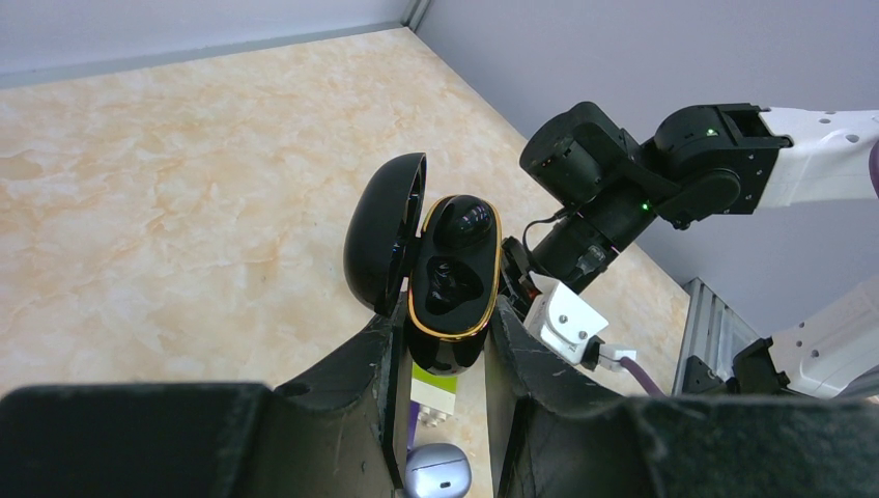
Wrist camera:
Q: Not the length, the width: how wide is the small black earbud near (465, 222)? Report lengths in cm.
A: 1.4cm.
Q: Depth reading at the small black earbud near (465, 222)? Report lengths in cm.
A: 12.3cm.
